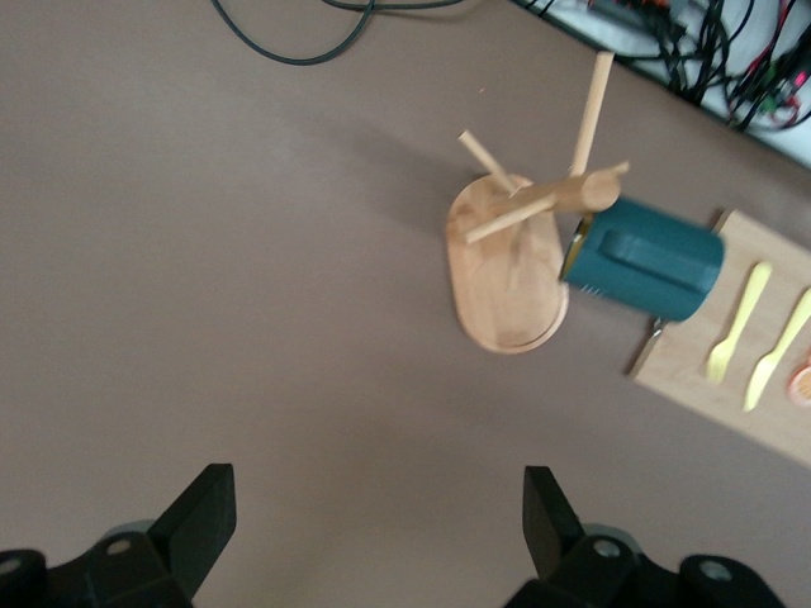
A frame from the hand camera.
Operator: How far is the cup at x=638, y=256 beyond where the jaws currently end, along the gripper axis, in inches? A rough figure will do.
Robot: Around 8 inches forward.
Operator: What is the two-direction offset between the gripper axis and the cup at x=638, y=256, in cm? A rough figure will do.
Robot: Move 17 centimetres right and 8 centimetres up.
